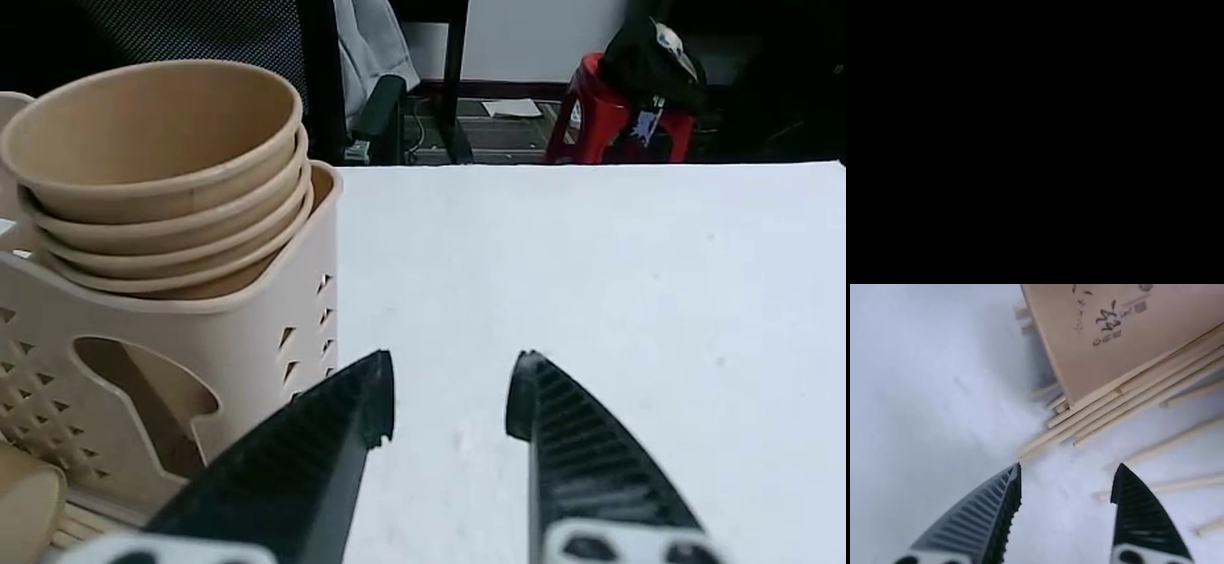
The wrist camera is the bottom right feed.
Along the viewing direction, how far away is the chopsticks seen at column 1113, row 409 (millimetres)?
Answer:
It's 185 millimetres away.
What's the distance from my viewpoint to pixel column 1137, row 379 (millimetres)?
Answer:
Depth: 178 millimetres.
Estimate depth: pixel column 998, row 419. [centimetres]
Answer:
I'd say 20 centimetres.
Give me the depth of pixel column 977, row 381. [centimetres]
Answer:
Somewhere near 20 centimetres.
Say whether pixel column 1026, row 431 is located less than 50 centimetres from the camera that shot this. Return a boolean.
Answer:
true
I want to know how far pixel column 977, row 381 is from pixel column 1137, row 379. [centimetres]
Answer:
The distance is about 12 centimetres.
